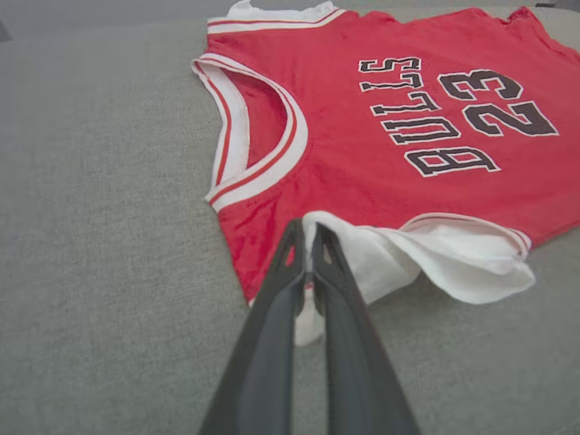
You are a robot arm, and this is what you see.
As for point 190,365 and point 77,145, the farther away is point 77,145.
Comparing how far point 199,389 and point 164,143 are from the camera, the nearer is point 199,389.
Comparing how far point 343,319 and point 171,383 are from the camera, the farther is point 171,383.
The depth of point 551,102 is 11 inches.
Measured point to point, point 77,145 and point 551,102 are 17 inches apart.
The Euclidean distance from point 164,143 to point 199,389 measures 7 inches.
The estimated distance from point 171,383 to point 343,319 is 5 inches.
